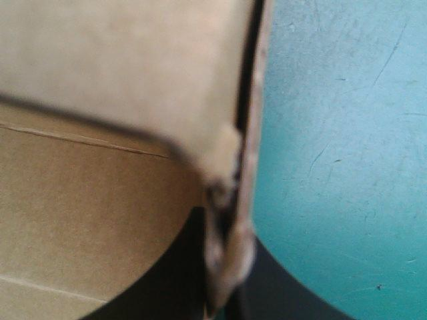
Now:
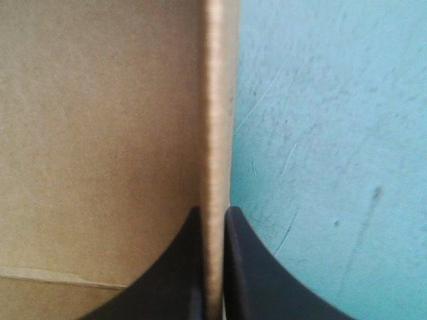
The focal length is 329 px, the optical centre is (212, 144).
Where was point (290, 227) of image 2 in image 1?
[393, 47]
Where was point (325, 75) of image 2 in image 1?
out of view
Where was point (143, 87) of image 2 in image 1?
out of view
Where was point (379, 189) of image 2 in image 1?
out of view
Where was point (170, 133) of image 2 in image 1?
out of view
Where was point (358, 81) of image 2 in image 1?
out of view
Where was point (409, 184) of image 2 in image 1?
out of view
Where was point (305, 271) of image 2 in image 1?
[409, 99]
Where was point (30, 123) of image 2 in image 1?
out of view
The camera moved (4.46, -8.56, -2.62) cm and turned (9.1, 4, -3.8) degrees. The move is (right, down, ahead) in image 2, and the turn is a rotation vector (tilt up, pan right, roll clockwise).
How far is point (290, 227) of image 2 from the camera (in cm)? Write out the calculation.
In image 1: (393, 47)
Lens distortion: small
Without the rotation = (393, 47) rotated by (-9.1, -4, 3.8) degrees = (363, 115)
Parallax in y = 115 - 227 = -112 px
Pixels from centre = 115 - 144 = -29 px
Depth = (focal length * move down - pixels from centre * move ahead) / parallax = (329 * (-8.56) - (-29) * (-2.62)) / (-112) = (-2816.24 - 75.98) / (-112) = -2892.22 / (-112) = 25.8 cm
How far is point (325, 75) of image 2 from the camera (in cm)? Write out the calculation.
In image 1: out of view, so can't triangulate
Depth: about 24.7 cm
